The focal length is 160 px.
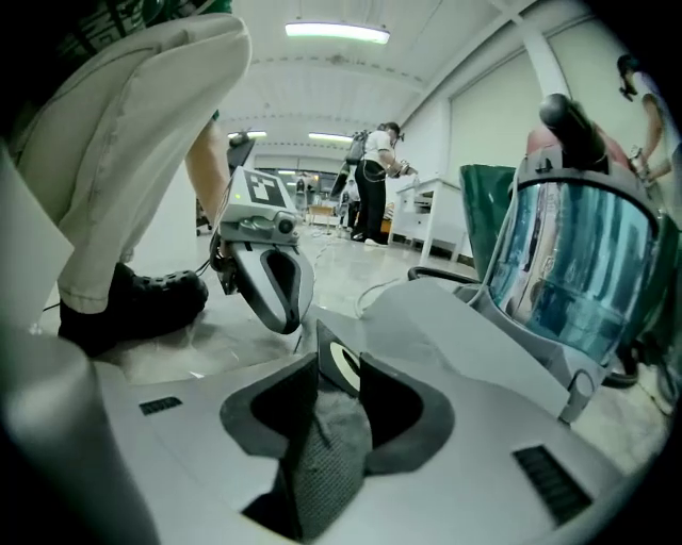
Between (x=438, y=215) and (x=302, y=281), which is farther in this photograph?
(x=438, y=215)

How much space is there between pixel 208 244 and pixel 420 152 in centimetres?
326.4

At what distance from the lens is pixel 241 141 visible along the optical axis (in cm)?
128.7

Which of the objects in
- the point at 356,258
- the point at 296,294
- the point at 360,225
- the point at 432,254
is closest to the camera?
the point at 296,294

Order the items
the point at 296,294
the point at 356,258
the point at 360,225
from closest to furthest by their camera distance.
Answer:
1. the point at 296,294
2. the point at 356,258
3. the point at 360,225

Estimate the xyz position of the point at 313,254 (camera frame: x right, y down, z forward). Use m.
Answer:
(-0.131, -0.110, 0.819)

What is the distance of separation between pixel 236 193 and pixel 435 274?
0.82m

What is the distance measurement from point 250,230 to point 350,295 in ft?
0.97

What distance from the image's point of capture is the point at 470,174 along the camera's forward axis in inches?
24.27

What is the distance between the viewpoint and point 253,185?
0.16 m

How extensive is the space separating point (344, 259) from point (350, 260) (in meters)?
0.03

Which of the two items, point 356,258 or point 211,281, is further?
point 356,258

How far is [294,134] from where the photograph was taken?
3.63 m

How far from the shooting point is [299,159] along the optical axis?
4228 mm

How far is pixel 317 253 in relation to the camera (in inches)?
33.96

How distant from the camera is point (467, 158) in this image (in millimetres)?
1426

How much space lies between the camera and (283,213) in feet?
0.59

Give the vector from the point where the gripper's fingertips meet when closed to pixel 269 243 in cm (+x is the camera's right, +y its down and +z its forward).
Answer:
(-7.6, -9.2, 7.4)

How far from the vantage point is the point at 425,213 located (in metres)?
1.45

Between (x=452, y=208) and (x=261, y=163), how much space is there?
5463 mm

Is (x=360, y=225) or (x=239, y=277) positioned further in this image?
(x=360, y=225)

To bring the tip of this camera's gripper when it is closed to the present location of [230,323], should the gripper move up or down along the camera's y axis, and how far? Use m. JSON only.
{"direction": "down", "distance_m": 0.026}

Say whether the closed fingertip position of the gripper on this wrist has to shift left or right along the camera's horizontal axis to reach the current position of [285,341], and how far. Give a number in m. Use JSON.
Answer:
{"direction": "left", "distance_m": 0.074}

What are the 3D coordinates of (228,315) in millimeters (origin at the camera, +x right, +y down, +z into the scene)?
(-200, 71, 254)

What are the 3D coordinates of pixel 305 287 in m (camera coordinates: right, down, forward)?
(-0.037, 0.013, 0.171)

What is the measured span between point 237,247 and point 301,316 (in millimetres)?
97

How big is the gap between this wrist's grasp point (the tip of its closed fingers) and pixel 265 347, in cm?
14.6
